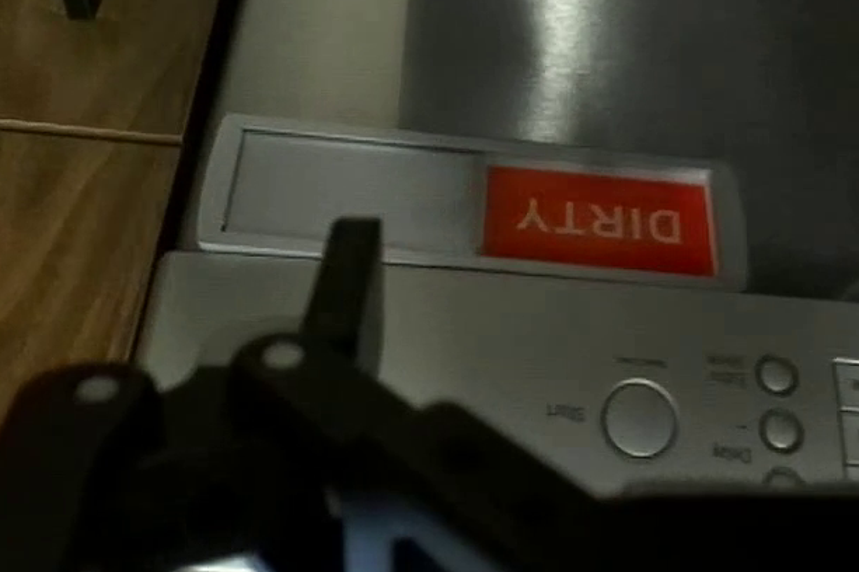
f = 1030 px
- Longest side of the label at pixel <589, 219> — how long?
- Approximately 7 cm
